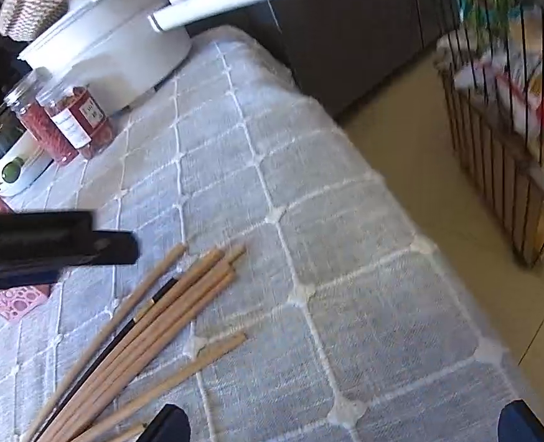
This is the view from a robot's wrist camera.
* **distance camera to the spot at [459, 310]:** 17 centimetres.
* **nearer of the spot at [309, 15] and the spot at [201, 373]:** The spot at [201, 373].
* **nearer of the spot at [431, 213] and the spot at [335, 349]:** The spot at [335, 349].
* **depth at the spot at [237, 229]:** 27 centimetres.
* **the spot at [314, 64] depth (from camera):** 68 centimetres.
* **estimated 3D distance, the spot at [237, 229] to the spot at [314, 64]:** 52 centimetres.
